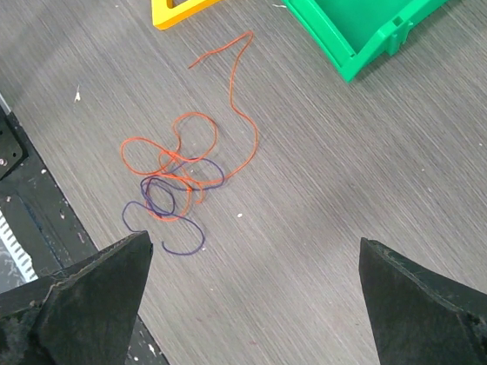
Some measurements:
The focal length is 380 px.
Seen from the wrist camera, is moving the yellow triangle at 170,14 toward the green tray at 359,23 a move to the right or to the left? right
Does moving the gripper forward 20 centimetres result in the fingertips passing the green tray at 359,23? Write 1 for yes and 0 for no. 0
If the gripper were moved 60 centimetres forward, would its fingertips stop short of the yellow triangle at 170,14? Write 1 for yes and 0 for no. 0
